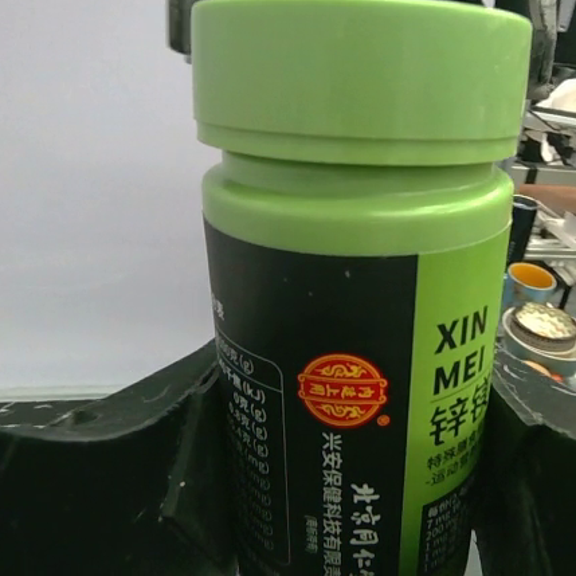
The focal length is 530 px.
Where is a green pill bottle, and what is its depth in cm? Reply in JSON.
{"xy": [360, 113], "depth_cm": 6.1}
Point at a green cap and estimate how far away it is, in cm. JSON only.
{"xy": [309, 78], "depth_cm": 6.0}
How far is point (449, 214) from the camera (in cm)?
6.7
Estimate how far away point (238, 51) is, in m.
0.063
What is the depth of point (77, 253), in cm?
68.6
